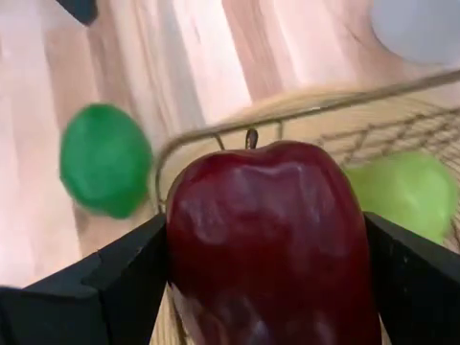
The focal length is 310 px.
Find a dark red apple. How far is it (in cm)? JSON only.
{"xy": [269, 245], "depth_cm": 7.7}
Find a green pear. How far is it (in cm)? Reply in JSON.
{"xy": [403, 185], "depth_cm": 17.6}
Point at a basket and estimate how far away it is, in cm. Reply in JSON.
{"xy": [448, 114], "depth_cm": 25.1}
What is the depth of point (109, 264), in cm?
6.7
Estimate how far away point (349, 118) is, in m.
0.258
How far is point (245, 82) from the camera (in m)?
0.271
